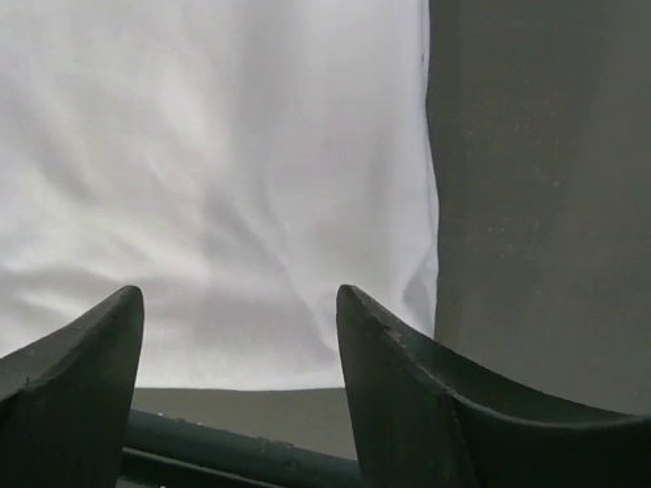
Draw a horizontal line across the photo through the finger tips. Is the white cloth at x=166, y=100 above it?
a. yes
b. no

a

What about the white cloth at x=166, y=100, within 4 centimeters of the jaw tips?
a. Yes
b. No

b

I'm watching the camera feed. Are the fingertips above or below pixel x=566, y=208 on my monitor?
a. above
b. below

b

